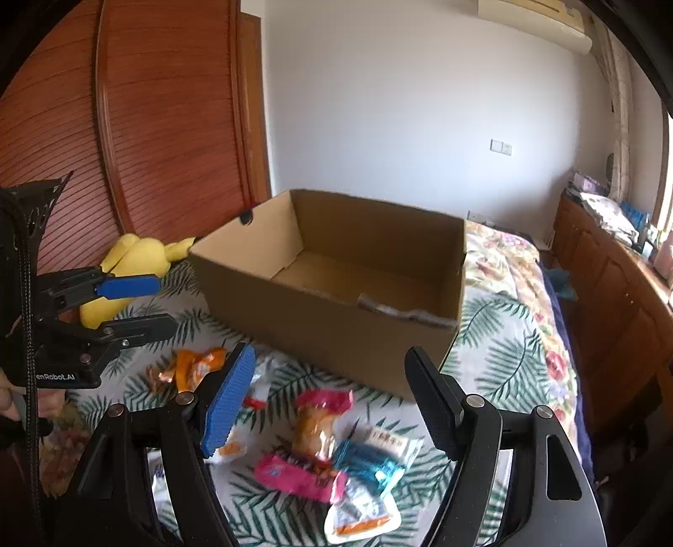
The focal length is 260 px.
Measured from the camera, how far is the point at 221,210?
1.146 m

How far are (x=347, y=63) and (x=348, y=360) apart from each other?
2.082m

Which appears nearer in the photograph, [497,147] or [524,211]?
[497,147]

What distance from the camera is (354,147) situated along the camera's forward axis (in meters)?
1.858

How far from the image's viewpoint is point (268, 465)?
0.175 m

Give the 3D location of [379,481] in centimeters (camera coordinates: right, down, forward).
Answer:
(4.2, 17.0, 16.7)

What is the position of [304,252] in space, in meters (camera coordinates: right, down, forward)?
(-0.049, -0.051, 0.496)

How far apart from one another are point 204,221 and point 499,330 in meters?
1.156

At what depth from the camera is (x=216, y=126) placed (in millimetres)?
948

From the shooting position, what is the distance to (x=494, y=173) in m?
1.514

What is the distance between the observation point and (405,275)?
42.5 centimetres

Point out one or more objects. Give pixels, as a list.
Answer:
- black braided cable (26, 294)

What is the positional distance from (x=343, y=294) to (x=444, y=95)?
179.7cm

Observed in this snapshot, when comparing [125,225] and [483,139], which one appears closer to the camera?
[125,225]

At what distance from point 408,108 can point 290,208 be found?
1.660 m

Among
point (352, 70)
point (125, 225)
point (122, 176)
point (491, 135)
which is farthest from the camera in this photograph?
point (352, 70)

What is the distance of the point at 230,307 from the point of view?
11.79 inches

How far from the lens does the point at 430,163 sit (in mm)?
1696
